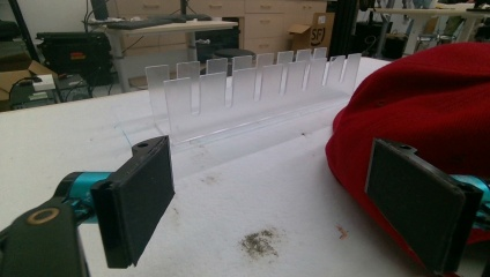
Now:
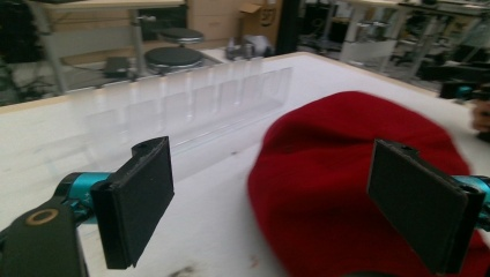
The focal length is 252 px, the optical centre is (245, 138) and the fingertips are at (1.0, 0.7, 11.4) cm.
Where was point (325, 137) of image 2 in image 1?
[432, 82]
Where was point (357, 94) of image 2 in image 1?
[464, 43]
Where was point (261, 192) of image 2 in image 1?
[352, 148]
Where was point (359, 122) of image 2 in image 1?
[479, 63]
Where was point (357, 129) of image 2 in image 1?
[478, 69]
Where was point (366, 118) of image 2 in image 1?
[488, 59]
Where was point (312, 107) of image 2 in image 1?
[410, 57]
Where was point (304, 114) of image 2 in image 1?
[401, 64]
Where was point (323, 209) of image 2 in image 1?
[441, 155]
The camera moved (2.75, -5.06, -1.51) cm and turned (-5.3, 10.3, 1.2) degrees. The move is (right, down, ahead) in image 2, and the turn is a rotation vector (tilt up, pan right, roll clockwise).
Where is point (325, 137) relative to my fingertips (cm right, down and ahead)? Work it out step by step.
Same point in image 1: (432, 82)
Lens distortion: small
Corrected for the turn = (432, 82) rotated by (5.3, -10.3, -1.2) degrees = (372, 61)
Parallax in y = 61 - 137 = -76 px
Pixels from centre = 61 - 138 = -77 px
Depth = (focal length * move down - pixels from centre * move ahead) / parallax = (252 * (-5.06) - (-77) * (-1.51)) / (-76) = (-1275.12 - 116.27) / (-76) = -1391.39 / (-76) = 18.3 cm
Right of the camera = (x - centre x) * depth / focal length = (325 - 245) * 18.3 / 252 = 5.8 cm
Down from the camera = (y - centre y) * depth / focal length = (137 - 138) * 18.3 / 252 = -0.1 cm
From the fingertips = (right, down, depth) - fingertips = (5.8, -0.1, 18.3) - (1.0, 0.7, 11.4) = (4.8, -0.8, 6.9) cm
Would closing now pinch that exact spot? no
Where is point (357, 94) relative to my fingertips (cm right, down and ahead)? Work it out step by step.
Same point in image 1: (464, 43)
Lens distortion: small
Corrected for the turn = (464, 43) rotated by (5.3, -10.3, -1.2) degrees = (399, 25)
Parallax in y = 25 - 94 = -69 px
Pixels from centre = 25 - 138 = -113 px
Depth = (focal length * move down - pixels from centre * move ahead) / parallax = (252 * (-5.06) - (-113) * (-1.51)) / (-69) = (-1275.12 - 170.63) / (-69) = -1445.75 / (-69) = 21.0 cm
Right of the camera = (x - centre x) * depth / focal length = (357 - 245) * 21.0 / 252 = 9.3 cm
Down from the camera = (y - centre y) * depth / focal length = (94 - 138) * 21.0 / 252 = -3.7 cm
From the fingertips = (right, down, depth) - fingertips = (9.3, -3.7, 21.0) - (1.0, 0.7, 11.4) = (8.3, -4.4, 9.6) cm
Would closing now pinch that exact spot? no
